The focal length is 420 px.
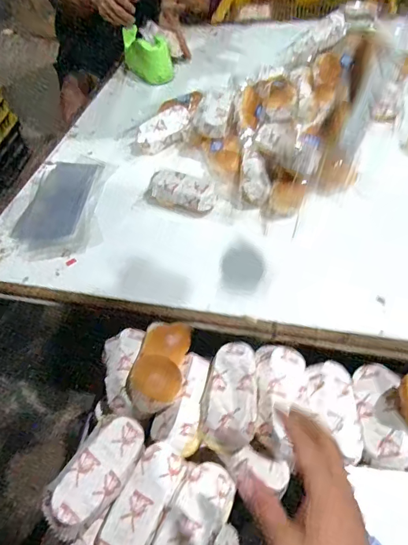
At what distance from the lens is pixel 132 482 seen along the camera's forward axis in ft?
1.678

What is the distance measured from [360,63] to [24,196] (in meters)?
0.837

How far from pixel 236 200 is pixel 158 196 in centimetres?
15.3

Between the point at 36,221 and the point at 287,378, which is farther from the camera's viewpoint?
the point at 36,221

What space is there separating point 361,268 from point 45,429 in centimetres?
69.7

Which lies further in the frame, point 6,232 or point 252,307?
point 6,232

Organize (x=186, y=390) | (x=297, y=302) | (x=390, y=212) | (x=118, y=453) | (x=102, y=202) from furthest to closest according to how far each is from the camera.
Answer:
(x=102, y=202) → (x=390, y=212) → (x=297, y=302) → (x=186, y=390) → (x=118, y=453)

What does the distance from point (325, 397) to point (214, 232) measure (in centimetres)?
36.3

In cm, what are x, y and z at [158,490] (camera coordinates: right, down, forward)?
(-5.5, 26.0, 50.5)

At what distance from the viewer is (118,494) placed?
0.502 m

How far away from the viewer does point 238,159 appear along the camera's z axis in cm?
84.3

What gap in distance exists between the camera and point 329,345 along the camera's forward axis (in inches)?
24.58

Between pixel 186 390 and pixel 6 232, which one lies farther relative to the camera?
pixel 6 232

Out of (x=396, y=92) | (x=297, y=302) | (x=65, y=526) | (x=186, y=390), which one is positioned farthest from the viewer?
(x=396, y=92)

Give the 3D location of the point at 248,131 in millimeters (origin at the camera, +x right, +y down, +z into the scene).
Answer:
(92, -294, 884)

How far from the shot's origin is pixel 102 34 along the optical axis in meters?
1.254

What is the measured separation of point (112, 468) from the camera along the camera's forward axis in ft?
1.683

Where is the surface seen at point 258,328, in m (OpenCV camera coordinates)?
(0.083, 0.084, 0.641)

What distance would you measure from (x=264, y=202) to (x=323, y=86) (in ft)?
1.278

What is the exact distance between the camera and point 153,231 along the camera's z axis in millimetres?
812

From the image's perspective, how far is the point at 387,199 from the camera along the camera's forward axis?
803 millimetres

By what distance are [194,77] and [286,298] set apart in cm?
86.6

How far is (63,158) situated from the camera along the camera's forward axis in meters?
0.987
